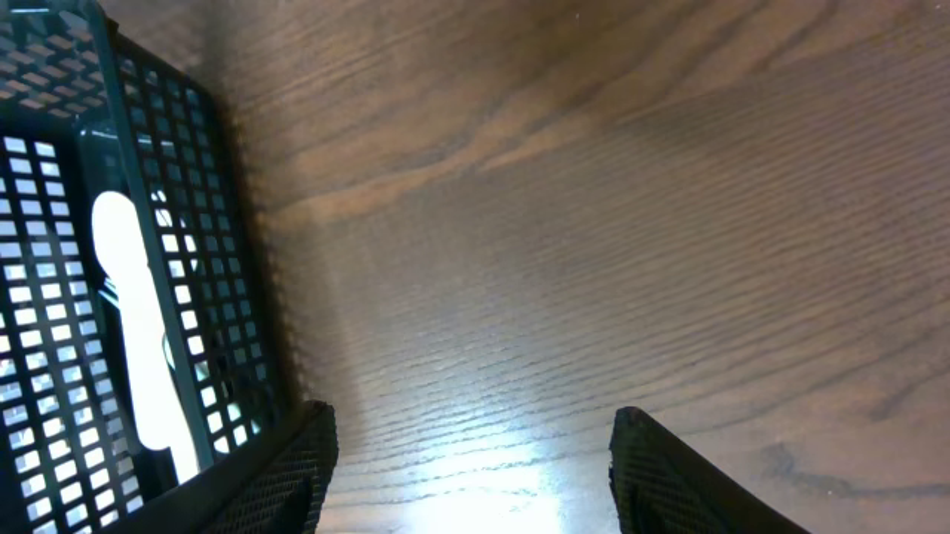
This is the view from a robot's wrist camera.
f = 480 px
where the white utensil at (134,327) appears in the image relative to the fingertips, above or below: above
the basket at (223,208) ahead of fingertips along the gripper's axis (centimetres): 18.4
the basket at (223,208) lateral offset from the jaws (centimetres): 14.0 to the left
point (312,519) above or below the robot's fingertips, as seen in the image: below
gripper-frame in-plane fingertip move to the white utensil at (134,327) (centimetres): 20.5 to the left, 8.3 down
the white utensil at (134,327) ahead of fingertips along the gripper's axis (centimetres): 17.4
